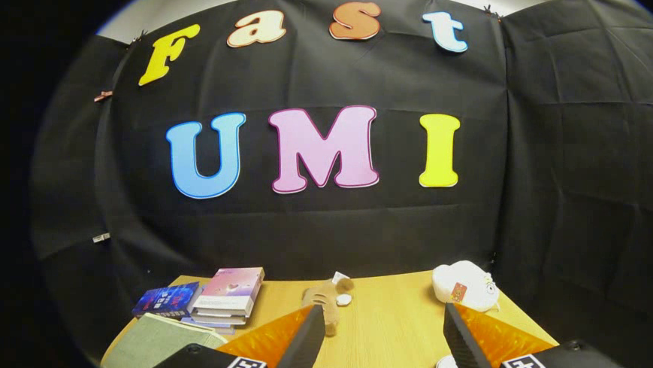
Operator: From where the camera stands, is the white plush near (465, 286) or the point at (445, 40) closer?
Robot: The white plush near (465, 286), by the look of it.
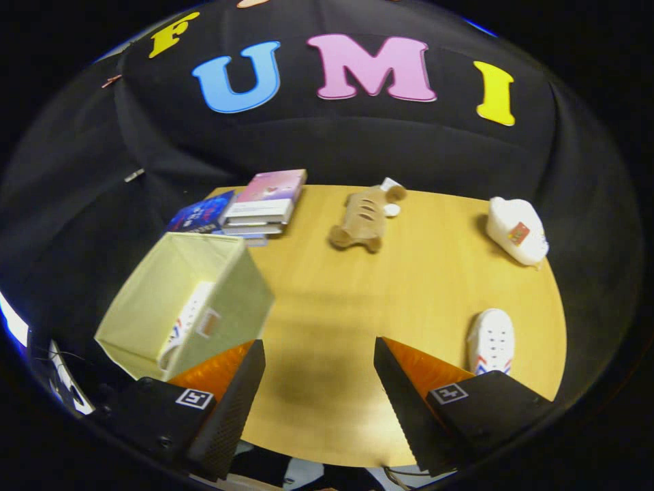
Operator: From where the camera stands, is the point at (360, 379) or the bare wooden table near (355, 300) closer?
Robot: The point at (360, 379), by the look of it.
